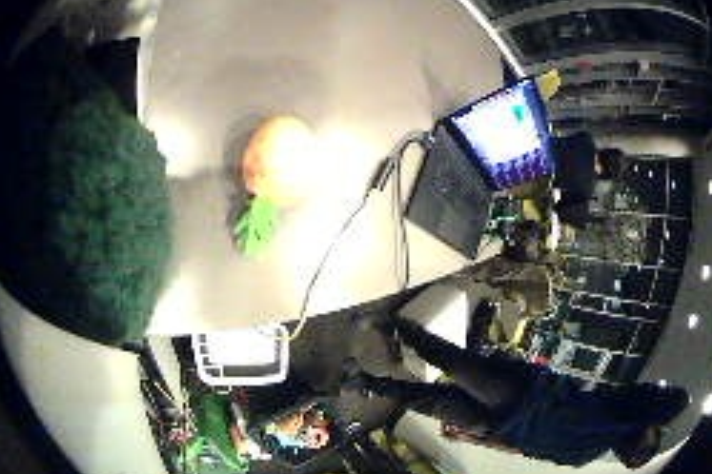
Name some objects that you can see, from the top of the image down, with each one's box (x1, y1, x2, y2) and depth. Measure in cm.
laptop: [406, 77, 555, 260]; 49.6 cm
white cable: [286, 131, 426, 343]; 38.5 cm
white plastic basket: [192, 323, 289, 385]; 78.5 cm

